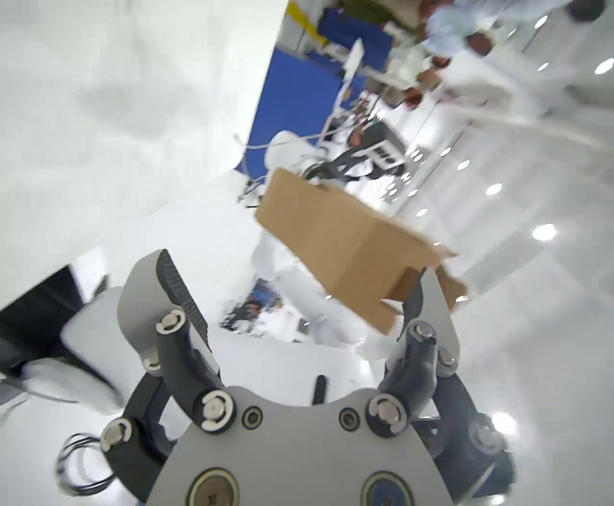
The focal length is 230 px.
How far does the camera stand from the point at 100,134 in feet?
0.80

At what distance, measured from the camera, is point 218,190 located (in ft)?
7.63

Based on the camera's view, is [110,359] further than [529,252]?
No

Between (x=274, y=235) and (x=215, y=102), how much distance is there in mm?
312

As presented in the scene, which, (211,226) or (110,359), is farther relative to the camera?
(211,226)

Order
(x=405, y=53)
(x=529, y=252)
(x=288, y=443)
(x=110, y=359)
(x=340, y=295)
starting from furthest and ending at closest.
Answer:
(x=529, y=252) > (x=405, y=53) > (x=110, y=359) > (x=340, y=295) > (x=288, y=443)

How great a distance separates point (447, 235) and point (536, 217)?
1846mm

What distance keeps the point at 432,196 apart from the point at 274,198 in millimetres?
7777

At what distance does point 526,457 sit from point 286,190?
217.44 inches

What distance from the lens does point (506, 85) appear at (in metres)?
4.46

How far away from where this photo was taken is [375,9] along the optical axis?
2.38 m

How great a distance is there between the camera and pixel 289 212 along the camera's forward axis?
0.28 m

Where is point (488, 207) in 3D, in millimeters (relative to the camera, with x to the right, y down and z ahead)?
(4446, -1213, 5207)

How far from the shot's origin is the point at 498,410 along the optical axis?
376.6 cm

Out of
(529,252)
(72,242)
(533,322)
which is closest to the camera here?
(72,242)

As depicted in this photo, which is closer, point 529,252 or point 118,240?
point 118,240

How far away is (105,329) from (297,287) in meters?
0.42

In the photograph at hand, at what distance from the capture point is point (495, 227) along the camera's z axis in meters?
4.89

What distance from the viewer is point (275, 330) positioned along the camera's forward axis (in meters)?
6.82

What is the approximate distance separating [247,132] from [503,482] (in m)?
0.93

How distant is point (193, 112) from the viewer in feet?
1.22

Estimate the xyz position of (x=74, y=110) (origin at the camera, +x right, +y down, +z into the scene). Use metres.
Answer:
(-0.220, -0.145, 0.205)

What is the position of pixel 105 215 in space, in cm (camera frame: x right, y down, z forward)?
(-26.9, -6.1, 30.7)
